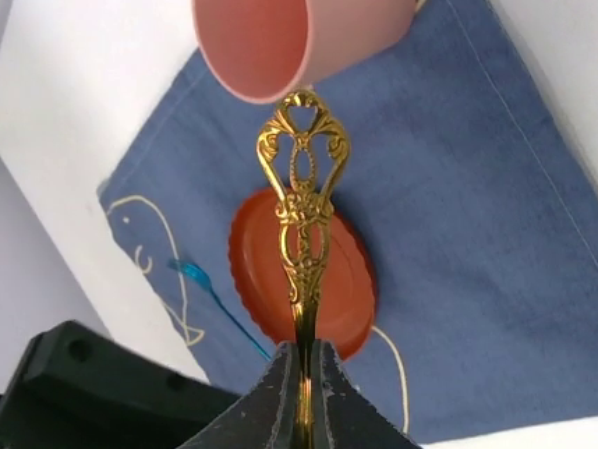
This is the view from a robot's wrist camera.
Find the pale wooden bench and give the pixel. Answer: I can't tell, because I don't see any pale wooden bench.
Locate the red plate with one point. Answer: [349, 279]
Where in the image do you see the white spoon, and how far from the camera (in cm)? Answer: I can't answer that: there isn't a white spoon in the photo.
